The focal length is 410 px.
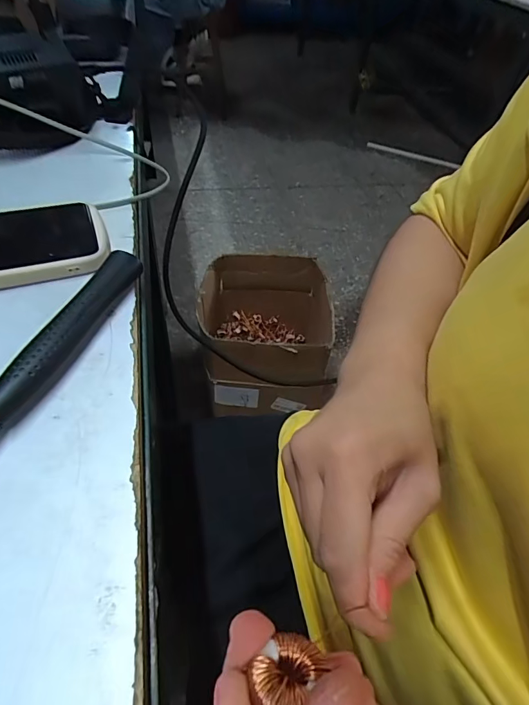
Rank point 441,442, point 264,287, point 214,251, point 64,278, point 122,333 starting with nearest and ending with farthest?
point 441,442 < point 122,333 < point 64,278 < point 264,287 < point 214,251

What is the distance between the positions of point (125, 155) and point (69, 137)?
2.09 inches

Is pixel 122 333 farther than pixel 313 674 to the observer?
Yes

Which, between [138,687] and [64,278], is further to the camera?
[64,278]

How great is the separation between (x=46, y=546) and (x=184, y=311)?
45.17 inches

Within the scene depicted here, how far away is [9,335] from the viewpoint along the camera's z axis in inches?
9.56

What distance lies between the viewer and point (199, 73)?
7.580 ft

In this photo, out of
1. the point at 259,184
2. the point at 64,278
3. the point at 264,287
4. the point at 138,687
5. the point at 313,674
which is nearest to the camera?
the point at 313,674

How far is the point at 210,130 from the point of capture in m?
2.074

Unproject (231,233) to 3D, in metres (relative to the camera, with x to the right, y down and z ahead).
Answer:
(-0.125, -0.449, 1.546)

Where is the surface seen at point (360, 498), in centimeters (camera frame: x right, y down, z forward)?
(3.9, 5.9, 16.5)

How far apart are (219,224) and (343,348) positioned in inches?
29.29

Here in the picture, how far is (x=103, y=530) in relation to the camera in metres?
0.179

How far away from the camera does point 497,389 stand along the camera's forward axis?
0.184 m

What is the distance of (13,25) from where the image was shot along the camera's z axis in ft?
1.571

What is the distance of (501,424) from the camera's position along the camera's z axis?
0.590 feet

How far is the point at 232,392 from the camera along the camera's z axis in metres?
0.906

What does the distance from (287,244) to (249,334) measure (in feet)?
1.925

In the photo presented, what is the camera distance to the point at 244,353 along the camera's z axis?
0.812m

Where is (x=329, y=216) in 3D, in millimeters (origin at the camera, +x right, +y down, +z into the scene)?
(268, -564, 1693)

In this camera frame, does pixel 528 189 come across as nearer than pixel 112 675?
No

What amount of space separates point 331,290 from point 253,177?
2.415 ft

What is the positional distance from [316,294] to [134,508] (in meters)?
0.923
